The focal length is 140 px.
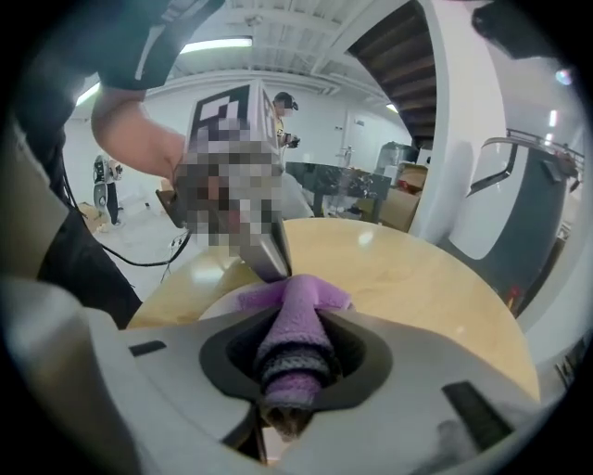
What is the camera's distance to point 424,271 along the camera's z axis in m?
0.187

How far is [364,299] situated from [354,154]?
3.761 meters

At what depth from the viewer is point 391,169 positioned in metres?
1.280

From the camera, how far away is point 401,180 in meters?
1.150

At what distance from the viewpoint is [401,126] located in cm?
275.6

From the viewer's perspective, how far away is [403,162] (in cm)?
113.9

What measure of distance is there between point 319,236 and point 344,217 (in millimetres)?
1169

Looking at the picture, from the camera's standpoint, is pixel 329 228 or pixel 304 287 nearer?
pixel 304 287

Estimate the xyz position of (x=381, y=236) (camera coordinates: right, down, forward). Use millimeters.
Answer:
(190, 3, 288)

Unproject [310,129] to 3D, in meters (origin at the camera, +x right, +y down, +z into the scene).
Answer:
(0.292, -2.255, 2.572)

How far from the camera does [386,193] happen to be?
75.4cm

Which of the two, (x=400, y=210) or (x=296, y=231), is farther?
(x=400, y=210)

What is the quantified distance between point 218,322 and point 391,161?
232.9 cm

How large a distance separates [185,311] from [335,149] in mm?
3590

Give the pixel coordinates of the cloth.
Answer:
(292,342)

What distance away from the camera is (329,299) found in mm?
122

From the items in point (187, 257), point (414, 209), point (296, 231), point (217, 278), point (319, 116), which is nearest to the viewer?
point (217, 278)

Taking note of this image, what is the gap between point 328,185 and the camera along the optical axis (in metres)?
0.649
